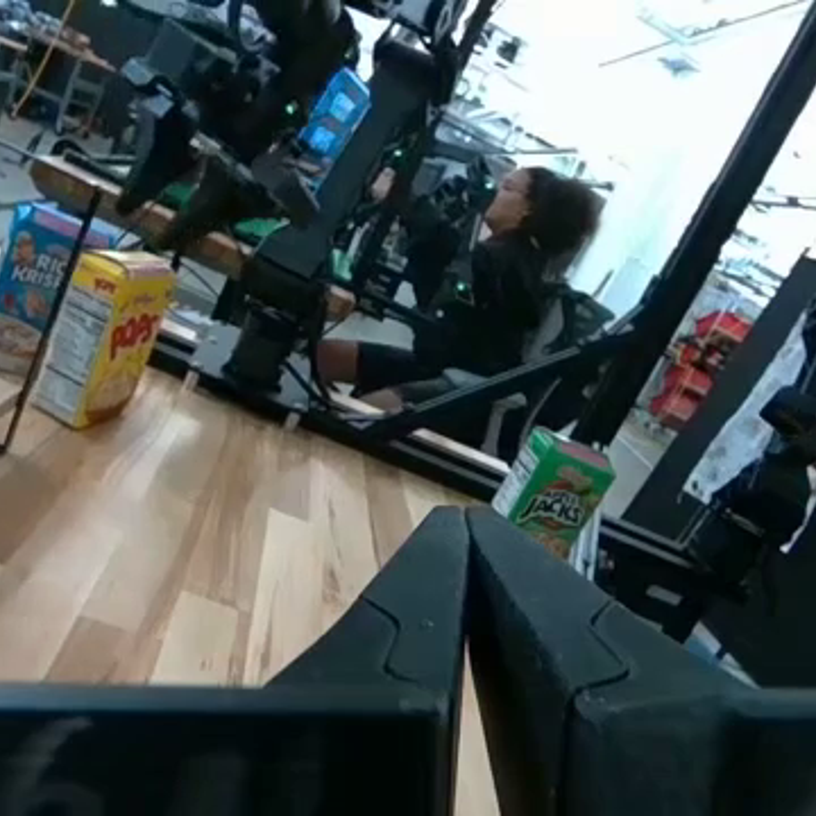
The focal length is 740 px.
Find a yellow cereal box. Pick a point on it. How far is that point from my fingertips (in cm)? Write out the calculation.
Where the fingertips would meet: pixel (471, 541), depth ≈ 11.0 cm
Yellow cereal box: pixel (109, 318), depth ≈ 52.6 cm
Ahead = object depth − fingertip depth = 52.6 − 11.0 = 41.6 cm
Right of the fingertips ≈ -22.1 cm
Down from the fingertips ≈ -8.7 cm
Straight-line distance = √(ahead² + right² + down²) = √(41.6² + (-22.1)² + (-8.7)²) = 47.9 cm
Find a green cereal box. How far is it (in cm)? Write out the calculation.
Position in the image: (558, 483)
Edge pixels: (513, 468), (594, 513)
Size in the image = √((594 − 513)² + (513 − 468)²) = 93 px
Physical size ≈ 8.7 cm
Distance = focal length × physical size / size in the image = 740 × 8.7 / 93 = 69.2 cm
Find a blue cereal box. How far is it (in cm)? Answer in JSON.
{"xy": [23, 284], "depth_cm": 55.3}
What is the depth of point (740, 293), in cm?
439.0
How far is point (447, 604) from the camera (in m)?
0.073
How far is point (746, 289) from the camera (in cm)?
439.0
